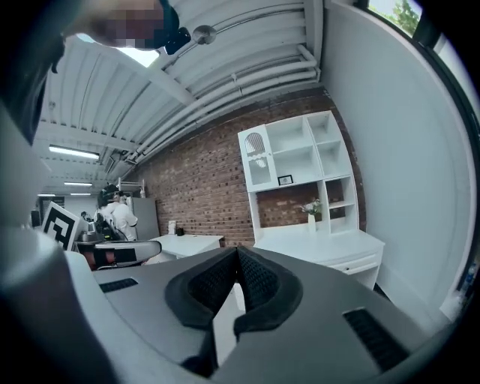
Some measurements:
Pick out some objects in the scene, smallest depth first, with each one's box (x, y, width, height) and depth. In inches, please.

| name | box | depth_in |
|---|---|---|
| white flower vase | [308, 214, 8, 19] | 38.1 |
| small black picture frame | [278, 175, 15, 11] | 45.7 |
| white table | [148, 235, 76, 29] | 48.4 |
| gray cabinet | [129, 197, 31, 44] | 71.4 |

